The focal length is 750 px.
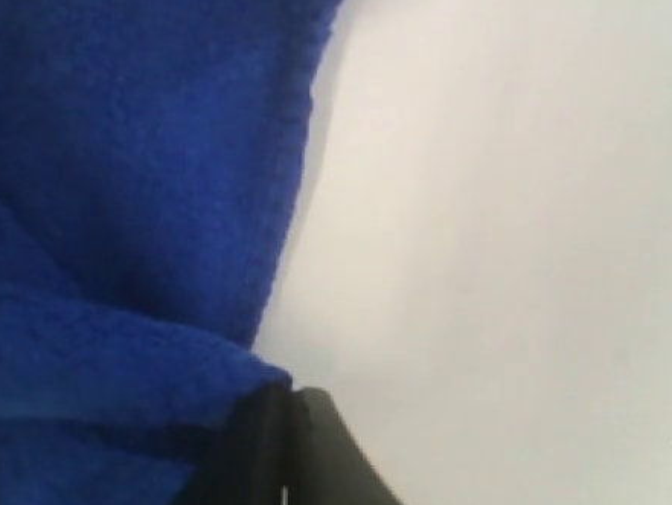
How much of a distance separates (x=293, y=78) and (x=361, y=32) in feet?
0.048

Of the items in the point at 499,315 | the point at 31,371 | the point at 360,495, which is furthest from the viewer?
the point at 499,315

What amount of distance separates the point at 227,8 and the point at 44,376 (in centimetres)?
6.9

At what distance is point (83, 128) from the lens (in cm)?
12.6

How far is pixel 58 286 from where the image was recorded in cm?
12.8

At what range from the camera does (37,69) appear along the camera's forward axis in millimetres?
124

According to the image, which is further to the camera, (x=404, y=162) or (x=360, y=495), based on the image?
(x=404, y=162)

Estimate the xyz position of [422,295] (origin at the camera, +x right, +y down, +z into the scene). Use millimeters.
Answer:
(16, 8, 140)

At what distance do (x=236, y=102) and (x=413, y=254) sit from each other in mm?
42

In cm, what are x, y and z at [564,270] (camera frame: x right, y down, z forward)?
(4.2, 0.3, 14.4)

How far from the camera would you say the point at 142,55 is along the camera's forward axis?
126 millimetres

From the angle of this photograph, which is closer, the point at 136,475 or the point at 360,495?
the point at 360,495

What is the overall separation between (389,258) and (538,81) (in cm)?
4.1

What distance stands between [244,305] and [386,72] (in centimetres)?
4.8

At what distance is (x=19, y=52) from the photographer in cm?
12.4

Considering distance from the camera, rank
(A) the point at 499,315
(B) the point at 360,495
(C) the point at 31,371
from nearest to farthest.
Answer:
(B) the point at 360,495, (C) the point at 31,371, (A) the point at 499,315

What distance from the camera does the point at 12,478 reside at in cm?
12.8

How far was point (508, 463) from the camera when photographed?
0.484ft

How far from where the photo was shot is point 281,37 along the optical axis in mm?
129

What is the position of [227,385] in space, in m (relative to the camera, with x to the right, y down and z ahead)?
(-0.018, 0.023, 0.127)

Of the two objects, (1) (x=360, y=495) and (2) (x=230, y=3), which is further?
(2) (x=230, y=3)

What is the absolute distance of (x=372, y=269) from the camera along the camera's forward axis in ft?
0.453
